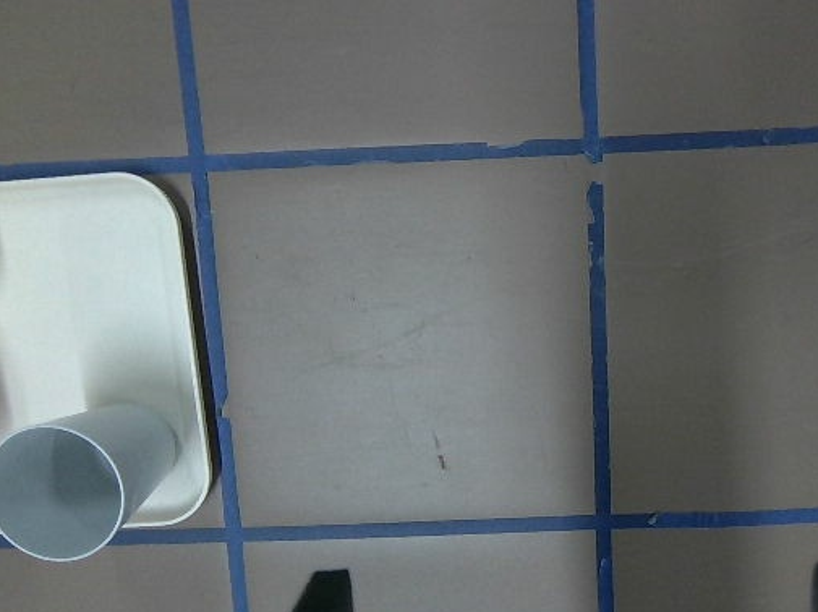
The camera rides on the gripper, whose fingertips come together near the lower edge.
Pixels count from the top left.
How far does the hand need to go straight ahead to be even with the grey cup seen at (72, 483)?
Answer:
286 millimetres
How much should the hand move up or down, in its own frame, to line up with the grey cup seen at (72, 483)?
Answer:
down by 79 millimetres
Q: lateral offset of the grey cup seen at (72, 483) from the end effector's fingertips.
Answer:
left by 286 millimetres
